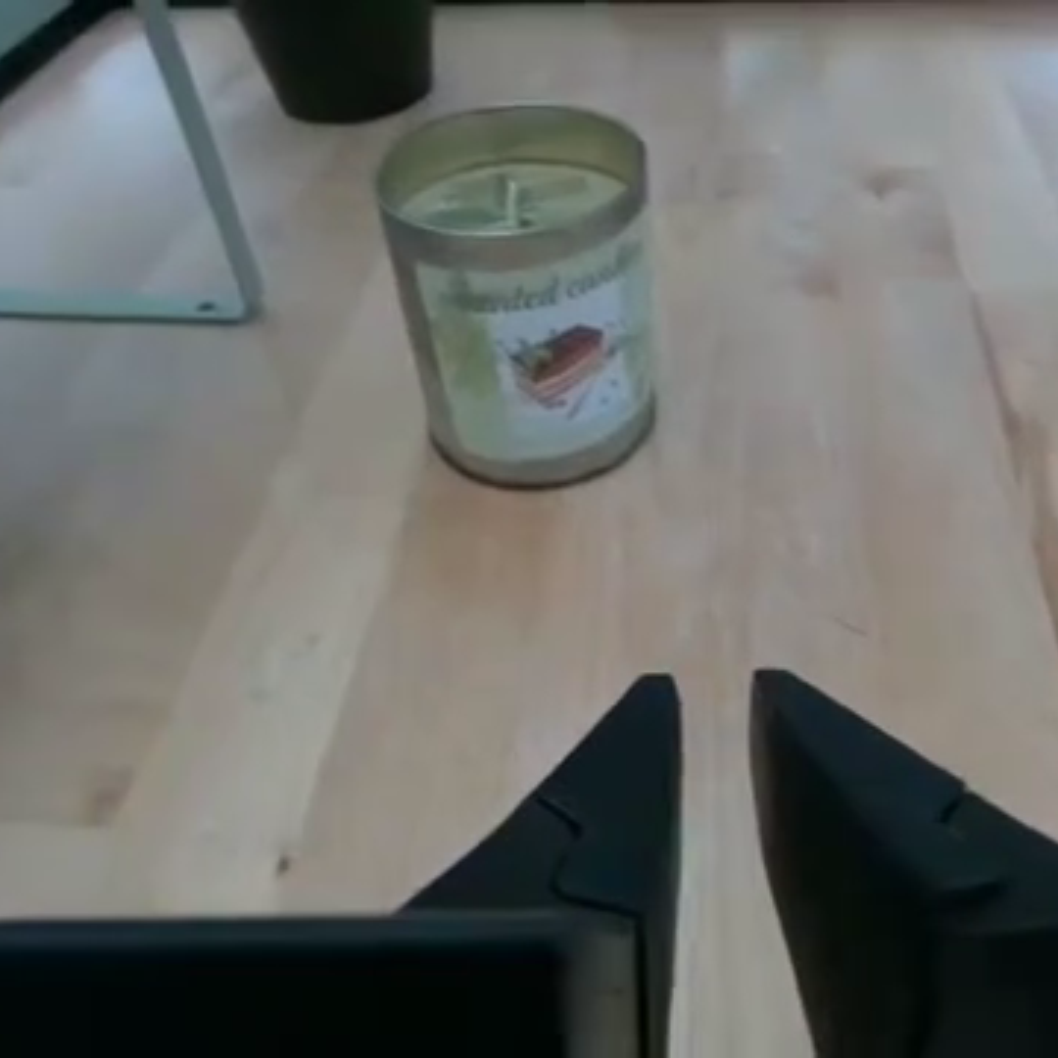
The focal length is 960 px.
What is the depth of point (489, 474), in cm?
29.6
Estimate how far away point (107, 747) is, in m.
0.244
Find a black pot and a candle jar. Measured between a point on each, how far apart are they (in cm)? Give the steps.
Black pot: at (345, 48), depth ≈ 45.4 cm
Candle jar: at (512, 180), depth ≈ 27.5 cm
Difference in the image plane ≈ 16.6 cm
Depth difference = 45.4 − 27.5 = 17.9 cm
Distance = √(difference in the image plane² + depth difference²) = √(16.6² + 17.9²) = 24.4 cm
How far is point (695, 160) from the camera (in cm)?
43.9
